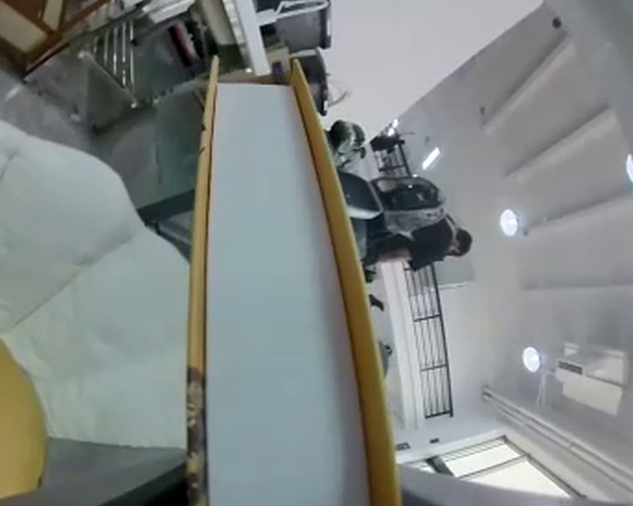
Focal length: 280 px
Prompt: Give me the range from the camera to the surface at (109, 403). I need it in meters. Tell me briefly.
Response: The surface at (109, 403) sits 0.415 m from the camera.

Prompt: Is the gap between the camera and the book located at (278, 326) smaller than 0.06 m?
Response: Nope.

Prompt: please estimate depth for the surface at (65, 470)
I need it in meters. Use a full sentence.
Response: The surface at (65, 470) has a depth from the camera of 0.295 m.

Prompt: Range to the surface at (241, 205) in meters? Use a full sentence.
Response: Judging by eye, the surface at (241, 205) is 0.101 m from the camera.

